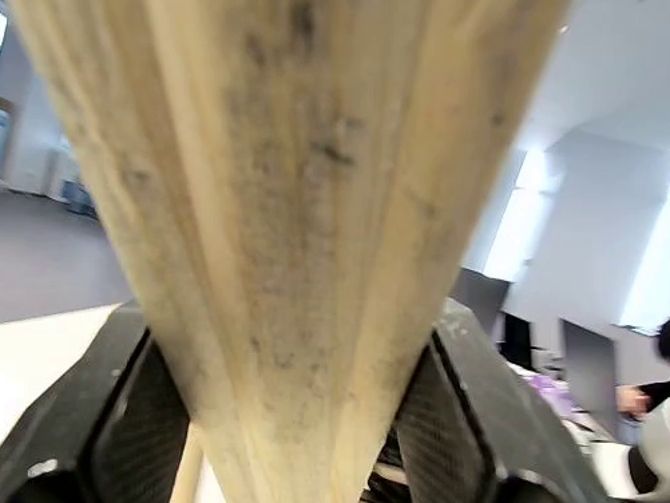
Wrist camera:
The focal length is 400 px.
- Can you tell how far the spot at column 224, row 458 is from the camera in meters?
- 0.08 m
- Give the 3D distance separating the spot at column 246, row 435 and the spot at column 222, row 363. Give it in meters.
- 0.02 m
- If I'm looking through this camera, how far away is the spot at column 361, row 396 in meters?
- 0.07 m
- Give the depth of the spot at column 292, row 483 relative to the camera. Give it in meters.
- 0.09 m
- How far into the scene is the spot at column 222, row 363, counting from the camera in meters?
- 0.06 m
